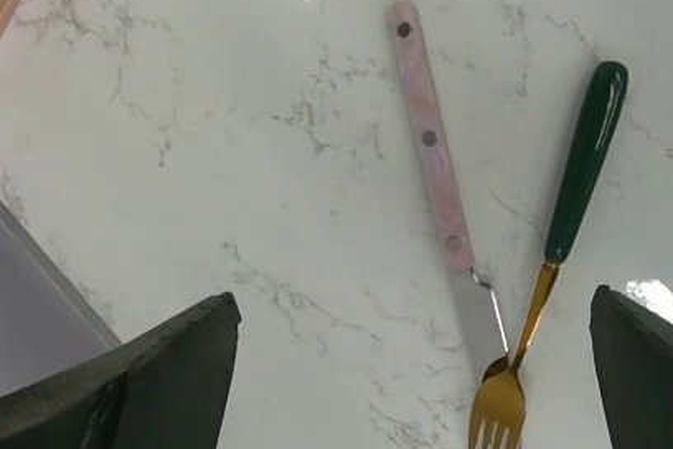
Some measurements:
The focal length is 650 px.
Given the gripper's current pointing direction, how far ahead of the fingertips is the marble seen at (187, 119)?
15.8 centimetres
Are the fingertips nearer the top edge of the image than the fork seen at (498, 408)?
yes
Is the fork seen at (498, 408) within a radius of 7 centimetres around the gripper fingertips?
no
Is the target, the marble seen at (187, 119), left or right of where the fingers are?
left
